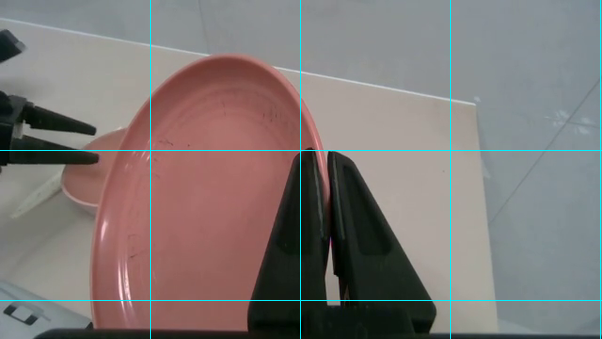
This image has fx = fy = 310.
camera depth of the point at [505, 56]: 51 centimeters.
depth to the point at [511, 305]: 91 centimeters.
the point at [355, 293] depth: 7 centimeters.
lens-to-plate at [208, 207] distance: 16 centimeters.
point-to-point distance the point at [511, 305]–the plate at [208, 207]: 108 centimeters.
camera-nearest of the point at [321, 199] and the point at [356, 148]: The point at [321, 199].
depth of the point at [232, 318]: 14 centimeters.
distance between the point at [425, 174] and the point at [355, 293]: 48 centimeters.
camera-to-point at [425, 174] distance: 51 centimeters.
